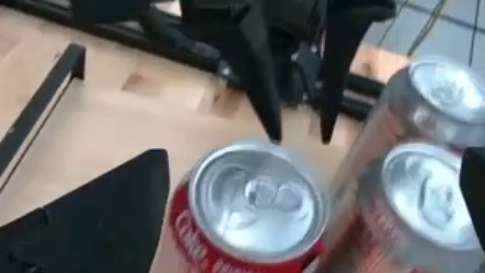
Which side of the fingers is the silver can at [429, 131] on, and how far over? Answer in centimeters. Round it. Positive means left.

-7

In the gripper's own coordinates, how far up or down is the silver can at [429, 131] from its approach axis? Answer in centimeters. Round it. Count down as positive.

6

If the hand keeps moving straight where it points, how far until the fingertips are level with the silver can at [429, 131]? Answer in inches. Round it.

5

